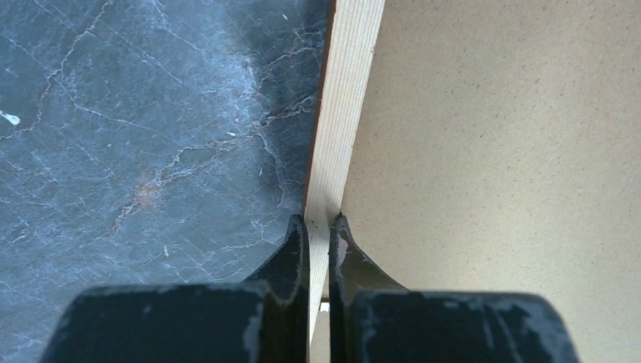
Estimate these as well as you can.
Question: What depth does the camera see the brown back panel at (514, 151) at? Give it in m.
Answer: 0.146

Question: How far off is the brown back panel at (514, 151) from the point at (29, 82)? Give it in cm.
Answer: 19.8

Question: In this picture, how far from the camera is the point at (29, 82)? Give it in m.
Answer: 0.121

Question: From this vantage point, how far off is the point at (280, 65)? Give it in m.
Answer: 0.123

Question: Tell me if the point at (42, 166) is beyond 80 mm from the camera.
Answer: Yes.

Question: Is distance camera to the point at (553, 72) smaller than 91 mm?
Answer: No.

